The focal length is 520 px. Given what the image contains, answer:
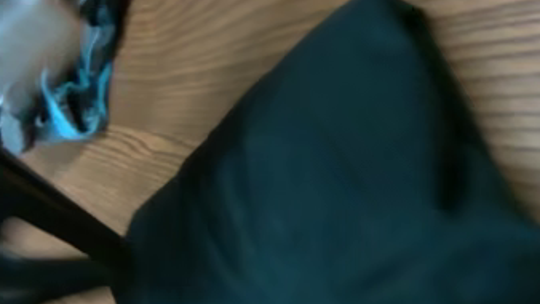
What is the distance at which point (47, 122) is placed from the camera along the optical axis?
445mm

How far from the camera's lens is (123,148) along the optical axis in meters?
0.44

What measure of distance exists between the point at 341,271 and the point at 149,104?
24.9 centimetres

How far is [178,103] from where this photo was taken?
1.273 ft

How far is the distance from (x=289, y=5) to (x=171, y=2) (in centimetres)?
13.3

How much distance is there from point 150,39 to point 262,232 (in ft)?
0.77

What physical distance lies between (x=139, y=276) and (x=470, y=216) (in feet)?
0.69

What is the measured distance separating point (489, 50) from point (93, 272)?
19.3cm

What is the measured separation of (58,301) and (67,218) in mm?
36

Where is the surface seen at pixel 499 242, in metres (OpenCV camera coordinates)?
(0.084, 0.033, 0.182)

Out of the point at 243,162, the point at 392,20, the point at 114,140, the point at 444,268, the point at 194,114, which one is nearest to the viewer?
the point at 444,268

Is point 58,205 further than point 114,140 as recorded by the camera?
No

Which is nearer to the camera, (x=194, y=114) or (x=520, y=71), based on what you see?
(x=520, y=71)

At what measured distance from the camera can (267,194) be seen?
25.5 cm

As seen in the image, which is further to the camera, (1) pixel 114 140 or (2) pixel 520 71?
(1) pixel 114 140

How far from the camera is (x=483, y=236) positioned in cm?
18.5

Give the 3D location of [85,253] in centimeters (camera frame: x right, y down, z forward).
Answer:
(-7.5, 4.2, 21.4)

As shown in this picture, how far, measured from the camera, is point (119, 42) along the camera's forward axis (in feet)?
1.52

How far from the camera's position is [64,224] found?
0.666 feet

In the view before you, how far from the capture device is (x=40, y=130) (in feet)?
1.49

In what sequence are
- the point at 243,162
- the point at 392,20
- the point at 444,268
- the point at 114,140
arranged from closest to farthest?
the point at 444,268
the point at 392,20
the point at 243,162
the point at 114,140

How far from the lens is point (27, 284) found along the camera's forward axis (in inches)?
7.97

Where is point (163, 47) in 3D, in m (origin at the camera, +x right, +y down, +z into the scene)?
(-0.081, -0.080, 0.411)
